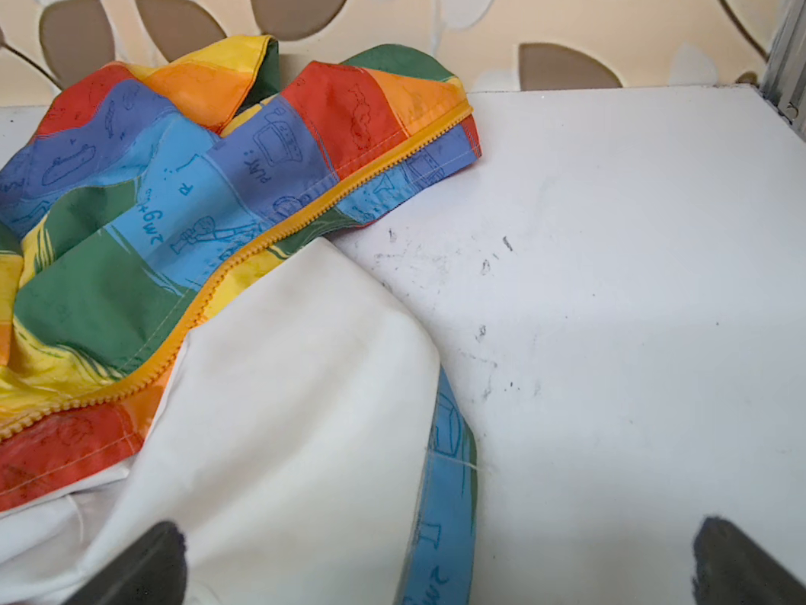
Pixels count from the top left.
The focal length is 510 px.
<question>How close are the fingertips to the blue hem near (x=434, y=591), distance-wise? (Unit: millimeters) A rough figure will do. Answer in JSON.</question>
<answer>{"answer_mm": 81}</answer>
